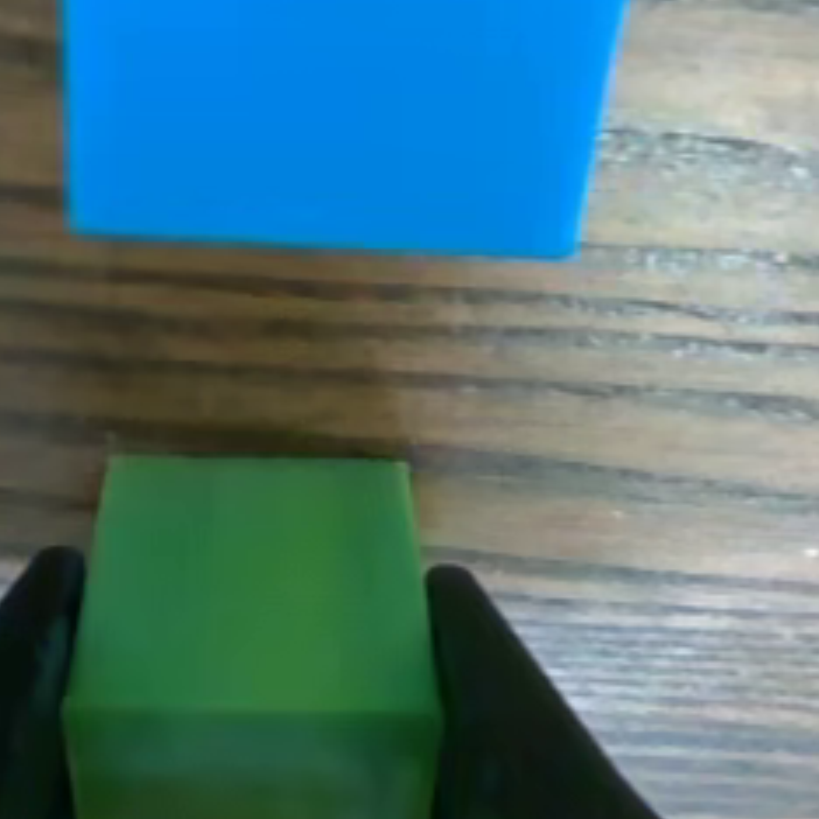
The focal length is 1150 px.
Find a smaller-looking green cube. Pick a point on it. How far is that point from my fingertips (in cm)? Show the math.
Where the fingertips would meet: at (250, 627), depth ≈ 9.9 cm
Smaller-looking green cube: at (257, 684), depth ≈ 7.6 cm
Ahead = object depth - fingertip depth = 7.6 - 9.9 = -2.3 cm
Right of the fingertips ≈ 0.0 cm
Down from the fingertips ≈ -0.3 cm
Straight-line distance = √(ahead² + right² + down²) = √((-2.3)² + 0.0² + (-0.3)²) = 2.3 cm
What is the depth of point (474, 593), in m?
0.085
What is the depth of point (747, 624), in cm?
10.8
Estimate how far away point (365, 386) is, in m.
0.096
